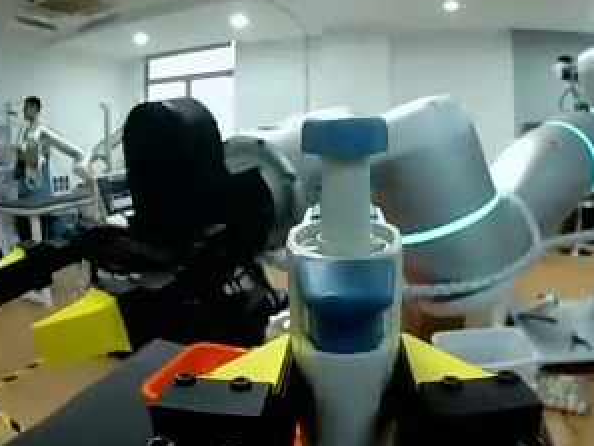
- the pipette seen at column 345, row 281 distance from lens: 0.09 m
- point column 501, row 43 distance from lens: 4.45 m
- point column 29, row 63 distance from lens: 4.15 m
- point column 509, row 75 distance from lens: 4.50 m
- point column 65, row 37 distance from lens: 4.24 m
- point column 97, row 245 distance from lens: 0.25 m
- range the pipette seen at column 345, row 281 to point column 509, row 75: 5.41 m
